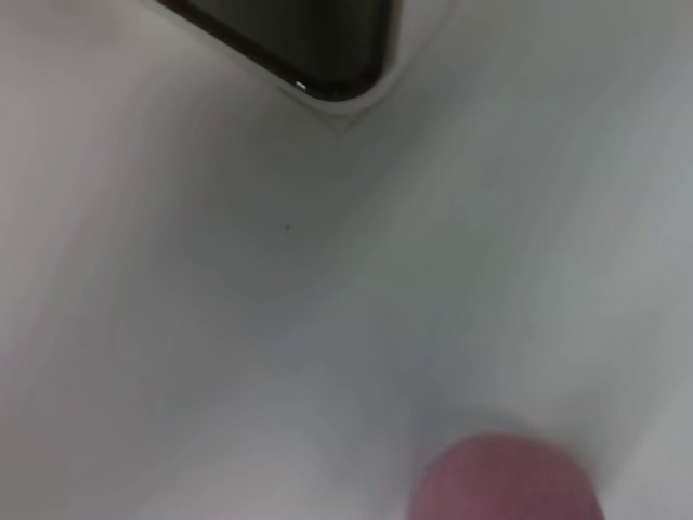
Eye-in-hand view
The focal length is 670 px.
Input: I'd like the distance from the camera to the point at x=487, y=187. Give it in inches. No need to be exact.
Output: 9 in.
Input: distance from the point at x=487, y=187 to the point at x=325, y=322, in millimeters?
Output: 75 mm.
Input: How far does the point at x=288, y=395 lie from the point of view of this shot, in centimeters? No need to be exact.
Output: 23 cm.
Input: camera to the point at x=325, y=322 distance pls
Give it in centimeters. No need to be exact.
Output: 23 cm.
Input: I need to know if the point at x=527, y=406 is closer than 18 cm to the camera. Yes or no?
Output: No.
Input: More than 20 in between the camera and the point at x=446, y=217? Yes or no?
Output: No.
